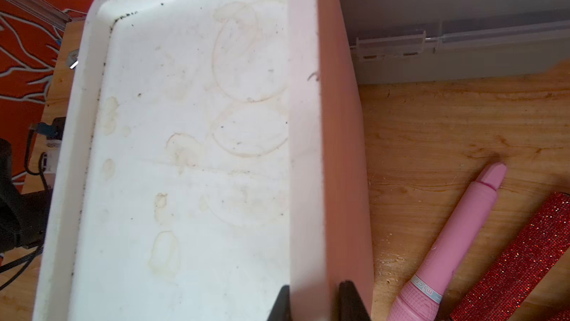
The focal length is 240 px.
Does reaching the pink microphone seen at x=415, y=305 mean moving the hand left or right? right
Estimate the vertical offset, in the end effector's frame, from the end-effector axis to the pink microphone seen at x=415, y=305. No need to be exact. down: 7in
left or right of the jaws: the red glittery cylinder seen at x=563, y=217 right
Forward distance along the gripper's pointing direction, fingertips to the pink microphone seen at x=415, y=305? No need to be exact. 5in
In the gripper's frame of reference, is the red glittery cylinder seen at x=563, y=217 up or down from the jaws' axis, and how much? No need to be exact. down: 3in
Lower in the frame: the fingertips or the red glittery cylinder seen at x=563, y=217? the fingertips
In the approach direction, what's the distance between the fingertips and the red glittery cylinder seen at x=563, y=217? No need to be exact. 6in
